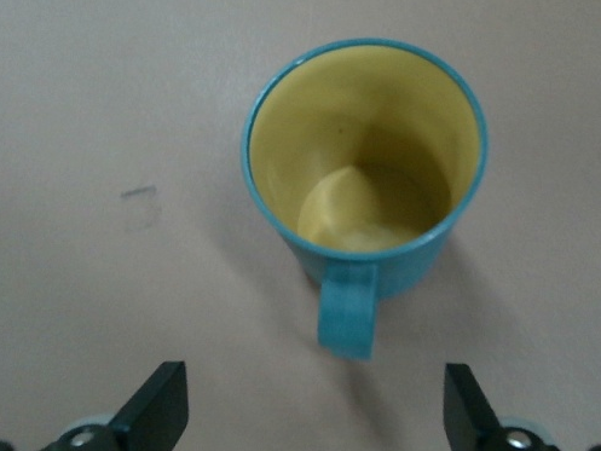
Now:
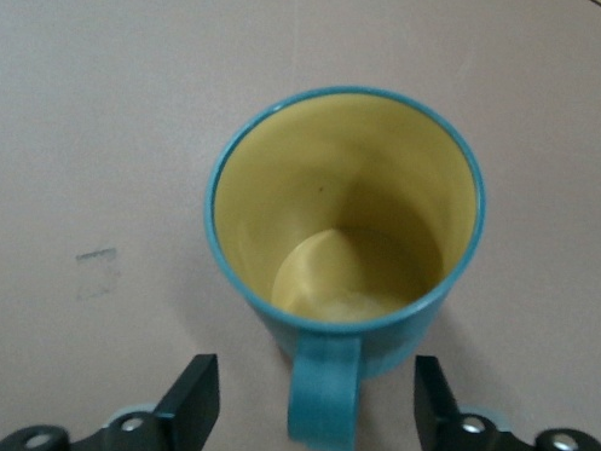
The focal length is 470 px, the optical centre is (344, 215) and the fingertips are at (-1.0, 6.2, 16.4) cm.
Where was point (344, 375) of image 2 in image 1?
[364, 293]
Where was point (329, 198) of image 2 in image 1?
[348, 139]
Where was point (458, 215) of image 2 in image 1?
[465, 155]
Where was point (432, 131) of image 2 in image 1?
[442, 79]
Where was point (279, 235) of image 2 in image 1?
[304, 173]
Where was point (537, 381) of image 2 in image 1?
[534, 301]
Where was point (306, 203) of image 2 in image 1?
[328, 144]
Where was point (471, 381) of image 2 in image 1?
[474, 301]
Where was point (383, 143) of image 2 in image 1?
[397, 89]
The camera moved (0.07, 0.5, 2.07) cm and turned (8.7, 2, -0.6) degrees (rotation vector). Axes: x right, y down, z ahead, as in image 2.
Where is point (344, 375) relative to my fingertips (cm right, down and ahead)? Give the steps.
Same point in image 1: (364, 293)
Lens distortion: small
Corrected for the turn = (364, 293) rotated by (-8.7, -2, 0.6) degrees = (347, 369)
Disparity in y = 369 − 375 = -6 px, too small to triangulate
Depth ≈ 11.9 cm
Right of the camera = (x − centre x) × depth / focal length = (344 − 344) × 11.9 / 470 = 0.0 cm
Down from the camera = (y − centre y) × depth / focal length = (375 − 215) × 11.9 / 470 = 4.1 cm
Offset = (right, down, depth) − fingertips = (0.0, 4.1, 11.9) − (-1.0, 6.2, 16.4) = (1.0, -2.1, -4.5) cm
Would closing now pinch that exact spot? no
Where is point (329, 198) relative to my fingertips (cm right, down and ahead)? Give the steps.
Same point in image 1: (348, 139)
Lens distortion: small, but the shift is too small to rely on once the turn is undone
Depth ≈ 20.8 cm
Right of the camera = (x − centre x) × depth / focal length = (329 − 344) × 20.8 / 470 = -0.7 cm
Down from the camera = (y − centre y) × depth / focal length = (198 − 215) × 20.8 / 470 = -0.8 cm
Offset = (right, down, depth) − fingertips = (-0.7, -0.8, 20.8) − (-1.0, 6.2, 16.4) = (0.3, -7.0, 4.4) cm
Would closing now pinch that exact spot? no
